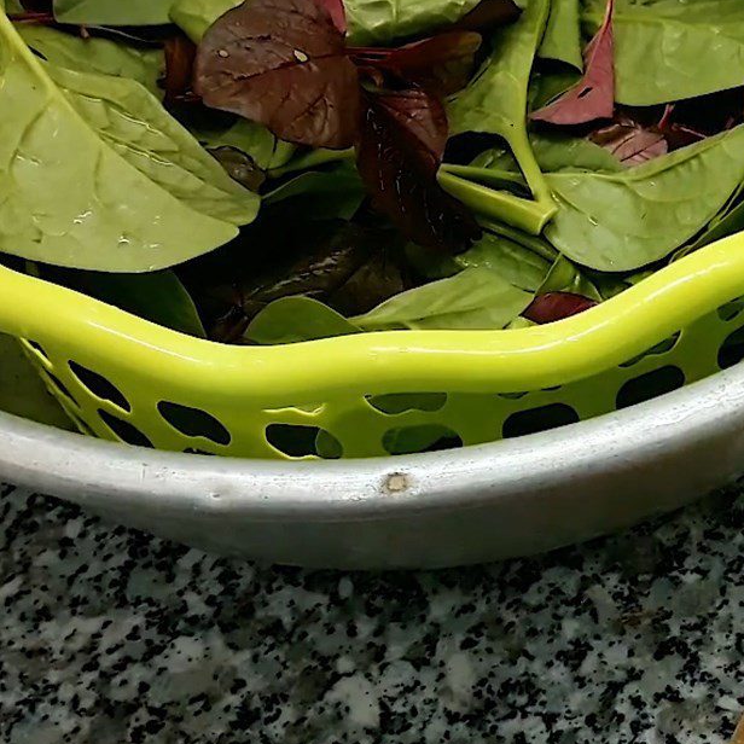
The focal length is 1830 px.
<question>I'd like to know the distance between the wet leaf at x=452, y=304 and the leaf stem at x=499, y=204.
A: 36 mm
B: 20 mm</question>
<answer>A</answer>
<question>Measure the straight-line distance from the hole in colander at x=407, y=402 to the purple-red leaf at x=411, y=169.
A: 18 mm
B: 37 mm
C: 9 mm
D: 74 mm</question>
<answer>D</answer>
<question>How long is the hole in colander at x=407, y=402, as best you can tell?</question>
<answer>18 mm</answer>
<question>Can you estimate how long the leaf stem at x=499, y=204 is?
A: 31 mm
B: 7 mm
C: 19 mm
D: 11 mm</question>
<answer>A</answer>
